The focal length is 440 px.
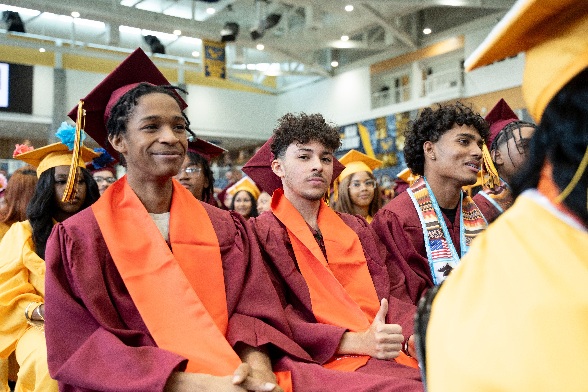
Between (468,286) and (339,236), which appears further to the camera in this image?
(339,236)

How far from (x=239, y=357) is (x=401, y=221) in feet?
4.72

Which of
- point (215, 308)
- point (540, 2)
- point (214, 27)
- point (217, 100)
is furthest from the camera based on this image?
point (217, 100)

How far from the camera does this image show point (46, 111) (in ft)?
55.4

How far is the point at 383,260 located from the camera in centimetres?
262

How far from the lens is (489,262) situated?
821 mm

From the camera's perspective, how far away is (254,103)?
2142cm

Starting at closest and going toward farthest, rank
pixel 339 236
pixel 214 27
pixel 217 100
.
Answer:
pixel 339 236 → pixel 214 27 → pixel 217 100

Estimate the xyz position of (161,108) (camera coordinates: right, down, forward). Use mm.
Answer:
(-626, -414, 2051)

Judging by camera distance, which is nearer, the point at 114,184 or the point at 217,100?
the point at 114,184

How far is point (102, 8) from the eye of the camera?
13703 millimetres

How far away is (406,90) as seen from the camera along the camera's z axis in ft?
55.7

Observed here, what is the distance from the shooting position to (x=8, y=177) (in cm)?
1159

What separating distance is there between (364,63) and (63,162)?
53.7ft

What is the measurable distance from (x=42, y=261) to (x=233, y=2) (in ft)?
47.3

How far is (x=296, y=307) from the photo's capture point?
2297mm

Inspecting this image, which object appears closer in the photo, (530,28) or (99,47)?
(530,28)

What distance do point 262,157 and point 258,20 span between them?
15.0 meters

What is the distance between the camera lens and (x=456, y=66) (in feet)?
50.9

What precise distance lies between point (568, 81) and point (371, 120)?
17.2m

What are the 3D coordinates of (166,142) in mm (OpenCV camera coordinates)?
(-584, -244, 1994)

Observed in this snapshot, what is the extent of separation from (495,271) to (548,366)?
172 millimetres

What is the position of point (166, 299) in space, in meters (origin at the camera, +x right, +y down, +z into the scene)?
(-0.52, 0.43, 1.80)
